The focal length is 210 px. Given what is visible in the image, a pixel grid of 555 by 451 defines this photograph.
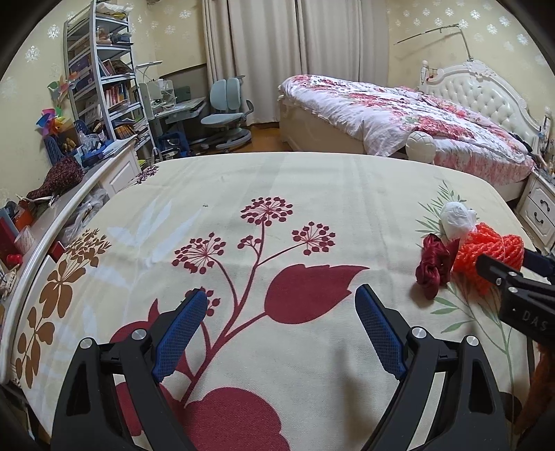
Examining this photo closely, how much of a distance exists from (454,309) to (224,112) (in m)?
2.582

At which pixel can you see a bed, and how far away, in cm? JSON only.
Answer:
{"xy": [399, 115], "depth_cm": 56.4}

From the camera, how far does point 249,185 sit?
0.281 m

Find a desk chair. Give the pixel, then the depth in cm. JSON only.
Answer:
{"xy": [225, 115], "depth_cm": 197.8}

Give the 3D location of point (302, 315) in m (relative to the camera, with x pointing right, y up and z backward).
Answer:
(0.017, -0.059, -0.143)

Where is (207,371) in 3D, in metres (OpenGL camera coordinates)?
(-0.047, -0.092, -0.115)

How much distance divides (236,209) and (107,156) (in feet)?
3.216

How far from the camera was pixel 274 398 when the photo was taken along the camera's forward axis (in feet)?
0.330

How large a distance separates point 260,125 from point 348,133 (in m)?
2.276

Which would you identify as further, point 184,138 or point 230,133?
point 230,133

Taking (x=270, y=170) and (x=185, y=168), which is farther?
(x=185, y=168)

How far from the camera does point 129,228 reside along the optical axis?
234 mm

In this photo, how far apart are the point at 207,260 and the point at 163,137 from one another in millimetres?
1917

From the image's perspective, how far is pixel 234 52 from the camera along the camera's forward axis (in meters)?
1.806

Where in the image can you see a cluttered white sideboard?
[69,194]

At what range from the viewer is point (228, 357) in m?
0.123

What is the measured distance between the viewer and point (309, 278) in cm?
16.5

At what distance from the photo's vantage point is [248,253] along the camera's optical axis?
0.623 ft

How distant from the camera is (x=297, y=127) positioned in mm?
1533

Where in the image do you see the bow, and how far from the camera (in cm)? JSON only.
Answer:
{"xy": [434, 264], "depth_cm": 13.9}

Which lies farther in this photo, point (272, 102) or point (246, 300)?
point (272, 102)
